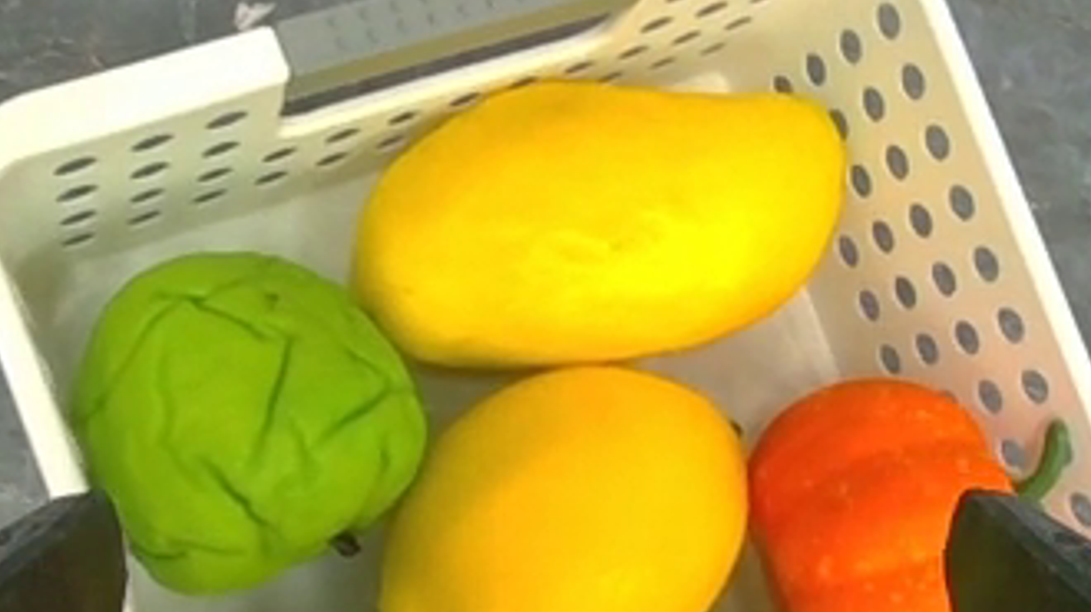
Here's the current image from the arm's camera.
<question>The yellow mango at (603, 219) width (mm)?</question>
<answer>Around 61 millimetres across.</answer>
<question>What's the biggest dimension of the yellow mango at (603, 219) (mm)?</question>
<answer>My estimate is 110 millimetres.</answer>
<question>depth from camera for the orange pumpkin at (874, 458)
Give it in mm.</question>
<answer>Estimated at 303 millimetres.</answer>
